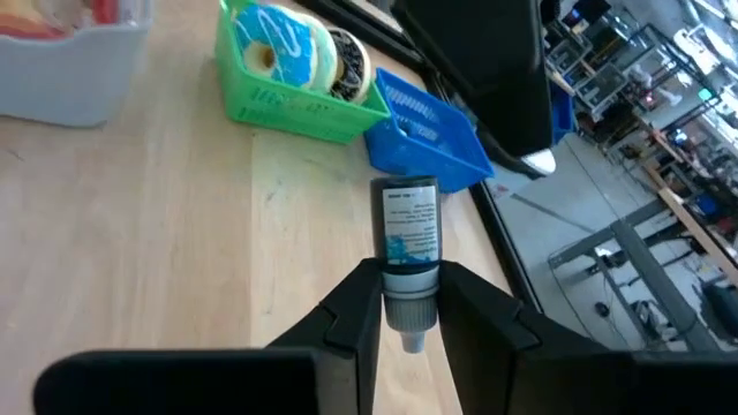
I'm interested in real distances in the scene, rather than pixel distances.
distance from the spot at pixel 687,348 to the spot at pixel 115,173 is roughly 279 centimetres
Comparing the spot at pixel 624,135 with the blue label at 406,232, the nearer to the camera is the blue label at 406,232.
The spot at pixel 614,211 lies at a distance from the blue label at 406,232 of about 502 centimetres.
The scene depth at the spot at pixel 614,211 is 426 centimetres.
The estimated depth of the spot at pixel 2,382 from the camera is 15 centimetres.
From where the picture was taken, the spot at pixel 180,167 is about 25 centimetres away.
